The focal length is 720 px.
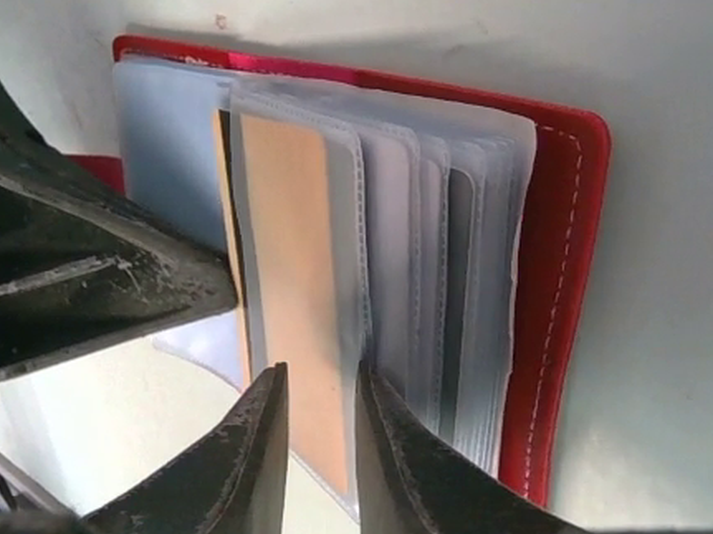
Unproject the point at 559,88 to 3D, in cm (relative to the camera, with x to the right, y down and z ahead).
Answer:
(3.3, -2.9, 12.0)

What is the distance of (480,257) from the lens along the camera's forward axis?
12.4 centimetres

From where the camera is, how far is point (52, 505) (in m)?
0.47

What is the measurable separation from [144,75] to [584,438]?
5.86 inches

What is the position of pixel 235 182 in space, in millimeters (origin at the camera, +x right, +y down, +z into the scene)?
(-29, -20, 170)

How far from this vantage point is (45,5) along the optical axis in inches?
9.90

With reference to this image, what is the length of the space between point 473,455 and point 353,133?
0.07 meters

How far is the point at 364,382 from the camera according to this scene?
132 mm

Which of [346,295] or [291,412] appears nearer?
[346,295]

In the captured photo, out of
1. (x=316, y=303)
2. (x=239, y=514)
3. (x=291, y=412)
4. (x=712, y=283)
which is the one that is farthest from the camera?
(x=291, y=412)

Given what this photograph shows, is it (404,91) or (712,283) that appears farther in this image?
(404,91)

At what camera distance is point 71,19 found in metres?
0.24

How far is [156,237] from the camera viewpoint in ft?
0.61

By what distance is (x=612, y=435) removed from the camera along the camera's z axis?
13.1 centimetres

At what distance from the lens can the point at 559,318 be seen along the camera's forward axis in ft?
0.42

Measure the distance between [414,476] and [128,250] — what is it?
12.5 centimetres

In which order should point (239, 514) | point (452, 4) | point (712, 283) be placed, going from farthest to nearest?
point (452, 4), point (712, 283), point (239, 514)

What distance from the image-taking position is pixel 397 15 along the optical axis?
0.459ft

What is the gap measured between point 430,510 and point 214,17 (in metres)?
0.15

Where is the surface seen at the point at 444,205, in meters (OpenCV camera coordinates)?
(0.015, -0.010, 0.124)

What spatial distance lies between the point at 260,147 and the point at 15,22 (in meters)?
0.18

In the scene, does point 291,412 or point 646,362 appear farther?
point 291,412

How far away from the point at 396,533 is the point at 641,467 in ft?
0.24
